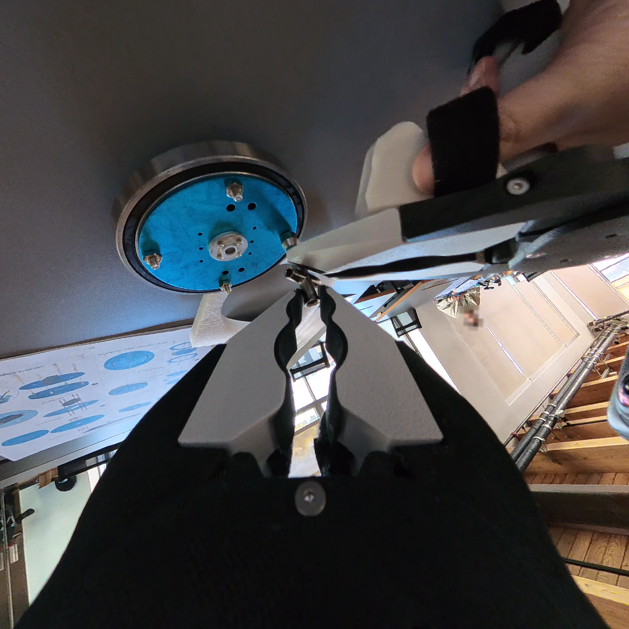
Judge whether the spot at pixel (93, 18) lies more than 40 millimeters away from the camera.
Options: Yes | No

Yes

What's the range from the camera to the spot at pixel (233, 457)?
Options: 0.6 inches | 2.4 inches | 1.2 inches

2.4 inches

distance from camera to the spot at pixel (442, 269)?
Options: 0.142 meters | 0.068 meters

0.142 meters

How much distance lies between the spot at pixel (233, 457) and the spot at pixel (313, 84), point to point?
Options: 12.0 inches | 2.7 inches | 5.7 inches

5.7 inches

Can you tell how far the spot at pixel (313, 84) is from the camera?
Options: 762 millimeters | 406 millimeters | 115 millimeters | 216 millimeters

115 millimeters

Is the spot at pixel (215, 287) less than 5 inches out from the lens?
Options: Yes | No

No

